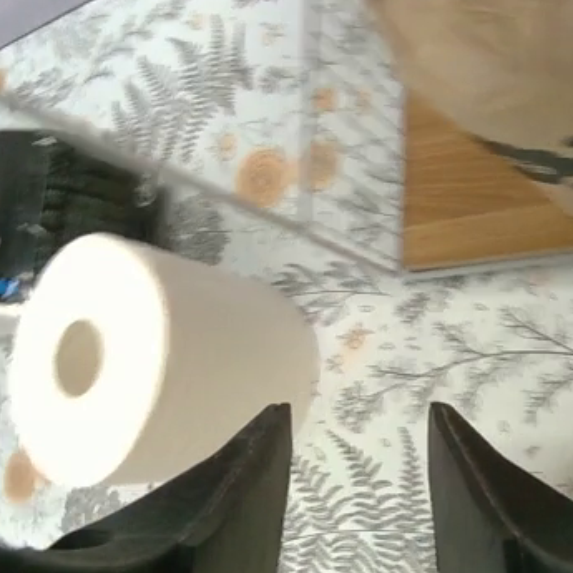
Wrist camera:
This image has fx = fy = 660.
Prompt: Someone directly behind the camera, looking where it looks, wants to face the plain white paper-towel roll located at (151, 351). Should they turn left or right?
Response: left

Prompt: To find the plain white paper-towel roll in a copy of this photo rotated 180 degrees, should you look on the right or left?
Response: right

